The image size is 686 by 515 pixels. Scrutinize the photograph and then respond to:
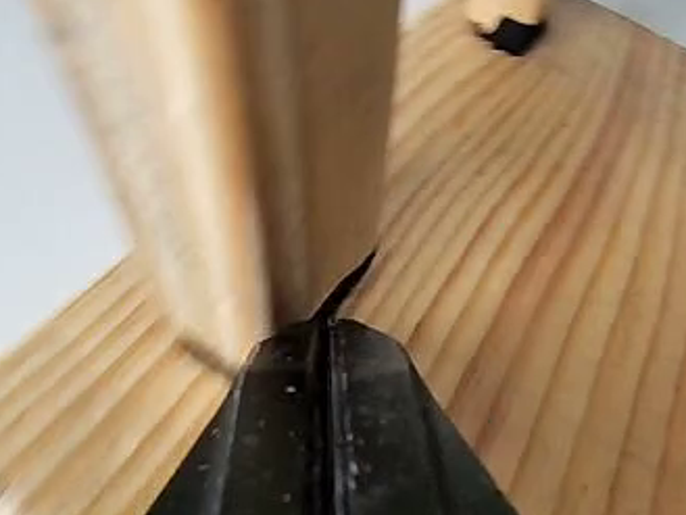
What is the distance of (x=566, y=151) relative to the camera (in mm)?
157

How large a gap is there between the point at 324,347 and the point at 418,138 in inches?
2.71

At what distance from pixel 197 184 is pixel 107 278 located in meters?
0.049

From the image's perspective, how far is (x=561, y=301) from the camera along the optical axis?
0.404ft

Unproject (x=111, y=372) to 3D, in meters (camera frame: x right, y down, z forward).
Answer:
(-0.036, 0.018, 0.094)

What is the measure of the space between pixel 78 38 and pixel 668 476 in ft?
0.345

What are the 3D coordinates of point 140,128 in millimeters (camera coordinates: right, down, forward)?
(-21, -13, 65)

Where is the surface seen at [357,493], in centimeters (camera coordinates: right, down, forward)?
(0.1, 2.3, 5.9)

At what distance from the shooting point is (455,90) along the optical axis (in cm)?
16.2

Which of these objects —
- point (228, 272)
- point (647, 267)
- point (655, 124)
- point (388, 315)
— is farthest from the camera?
point (655, 124)

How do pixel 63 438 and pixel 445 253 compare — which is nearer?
pixel 63 438

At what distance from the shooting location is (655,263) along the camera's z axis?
5.45 inches

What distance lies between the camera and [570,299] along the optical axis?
124 millimetres

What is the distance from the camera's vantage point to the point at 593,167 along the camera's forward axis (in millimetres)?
156

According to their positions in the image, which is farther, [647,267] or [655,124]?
[655,124]

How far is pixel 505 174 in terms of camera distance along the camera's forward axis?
145 millimetres

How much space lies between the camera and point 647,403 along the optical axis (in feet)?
0.370

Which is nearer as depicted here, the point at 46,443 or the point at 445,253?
the point at 46,443

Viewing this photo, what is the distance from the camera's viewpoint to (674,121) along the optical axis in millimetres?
184

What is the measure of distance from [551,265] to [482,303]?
2.1 cm

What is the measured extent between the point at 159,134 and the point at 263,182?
0.040ft

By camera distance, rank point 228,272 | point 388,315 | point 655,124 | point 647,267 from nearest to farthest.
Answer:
point 228,272
point 388,315
point 647,267
point 655,124

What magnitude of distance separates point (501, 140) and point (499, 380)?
6.7cm
